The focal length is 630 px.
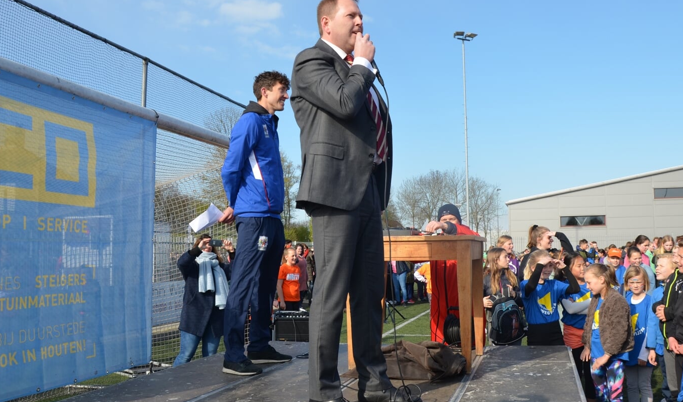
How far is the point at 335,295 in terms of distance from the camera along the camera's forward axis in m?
3.23

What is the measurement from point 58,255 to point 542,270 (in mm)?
4397

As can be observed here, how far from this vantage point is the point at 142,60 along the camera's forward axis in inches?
236

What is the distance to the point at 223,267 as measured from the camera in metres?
7.27

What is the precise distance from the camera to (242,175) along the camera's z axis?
4663 millimetres

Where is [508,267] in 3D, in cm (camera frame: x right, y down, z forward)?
(201, 79, 756)

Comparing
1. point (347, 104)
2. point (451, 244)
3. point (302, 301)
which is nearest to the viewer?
point (347, 104)

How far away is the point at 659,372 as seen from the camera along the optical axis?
9.07 meters

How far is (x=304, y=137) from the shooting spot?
10.8 ft

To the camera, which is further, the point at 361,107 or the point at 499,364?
the point at 499,364

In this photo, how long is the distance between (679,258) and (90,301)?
19.7 feet

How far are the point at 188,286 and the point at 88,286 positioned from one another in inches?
78.5

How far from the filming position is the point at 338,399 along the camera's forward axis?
307 centimetres

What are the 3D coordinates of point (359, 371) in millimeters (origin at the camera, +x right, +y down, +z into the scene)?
(96, 912, 3417)

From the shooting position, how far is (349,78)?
10.0 ft

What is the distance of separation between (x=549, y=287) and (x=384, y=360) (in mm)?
3561

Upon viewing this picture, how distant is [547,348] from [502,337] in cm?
125

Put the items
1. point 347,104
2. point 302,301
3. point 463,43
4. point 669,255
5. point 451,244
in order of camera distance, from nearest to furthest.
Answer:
point 347,104, point 451,244, point 669,255, point 302,301, point 463,43

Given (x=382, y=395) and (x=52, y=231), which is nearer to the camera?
(x=382, y=395)

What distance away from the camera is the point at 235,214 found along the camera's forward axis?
4.74m

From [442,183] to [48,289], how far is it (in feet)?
164

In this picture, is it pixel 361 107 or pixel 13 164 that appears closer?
pixel 361 107

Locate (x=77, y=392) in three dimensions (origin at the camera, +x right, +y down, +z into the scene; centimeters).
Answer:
(-274, 198, 673)
